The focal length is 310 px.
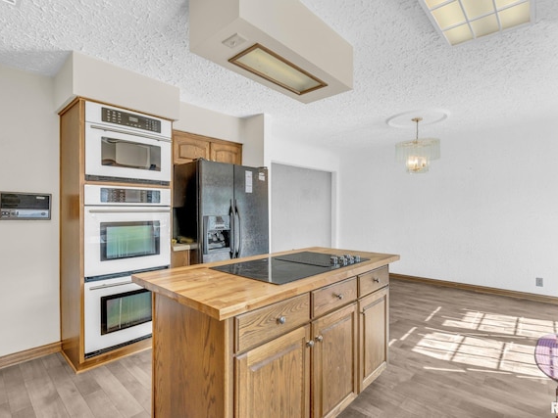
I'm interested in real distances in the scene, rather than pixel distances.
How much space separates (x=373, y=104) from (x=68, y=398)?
12.3ft

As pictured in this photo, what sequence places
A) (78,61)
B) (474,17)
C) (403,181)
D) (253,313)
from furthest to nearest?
(403,181), (78,61), (474,17), (253,313)

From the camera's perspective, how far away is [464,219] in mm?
4788

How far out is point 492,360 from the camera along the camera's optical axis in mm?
2515

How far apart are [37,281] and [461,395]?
342 centimetres

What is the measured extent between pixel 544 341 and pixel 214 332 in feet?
10.9

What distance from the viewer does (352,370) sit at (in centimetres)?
185

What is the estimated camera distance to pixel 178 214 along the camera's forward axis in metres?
3.37

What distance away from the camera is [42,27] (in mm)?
2044

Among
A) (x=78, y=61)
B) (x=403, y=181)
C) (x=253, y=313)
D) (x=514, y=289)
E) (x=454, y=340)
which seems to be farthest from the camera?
(x=403, y=181)

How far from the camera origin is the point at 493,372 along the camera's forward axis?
7.65 feet

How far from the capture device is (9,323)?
2.55m

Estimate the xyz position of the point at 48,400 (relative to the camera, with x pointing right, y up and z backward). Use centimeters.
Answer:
(-151, -126, -205)

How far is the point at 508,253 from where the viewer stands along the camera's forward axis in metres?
4.40

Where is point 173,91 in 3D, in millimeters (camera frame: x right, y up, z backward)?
(-1007, 1122, -2944)

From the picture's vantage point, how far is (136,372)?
2.39 meters

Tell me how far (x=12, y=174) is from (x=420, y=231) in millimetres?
5402

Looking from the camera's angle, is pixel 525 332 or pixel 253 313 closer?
pixel 253 313

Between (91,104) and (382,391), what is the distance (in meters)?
3.05

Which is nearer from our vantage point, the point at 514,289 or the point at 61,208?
the point at 61,208

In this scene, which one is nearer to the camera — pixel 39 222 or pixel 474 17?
pixel 474 17

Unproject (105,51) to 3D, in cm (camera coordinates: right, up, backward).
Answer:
(-132, 120, -235)

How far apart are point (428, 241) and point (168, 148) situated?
437 centimetres
